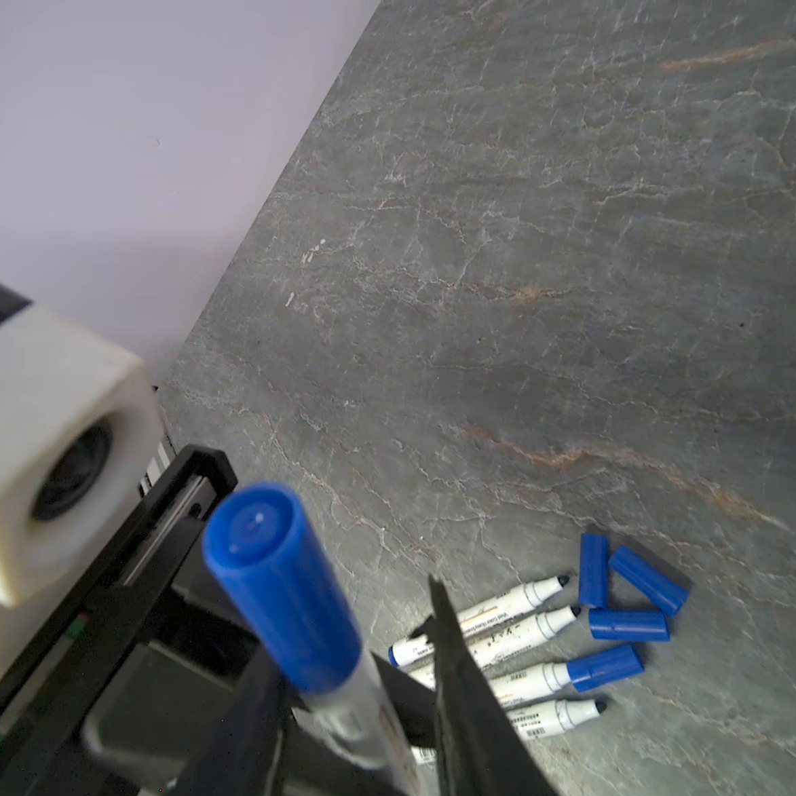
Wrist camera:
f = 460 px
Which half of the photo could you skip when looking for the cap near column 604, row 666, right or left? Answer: left
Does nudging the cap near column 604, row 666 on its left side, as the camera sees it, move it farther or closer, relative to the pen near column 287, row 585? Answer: farther
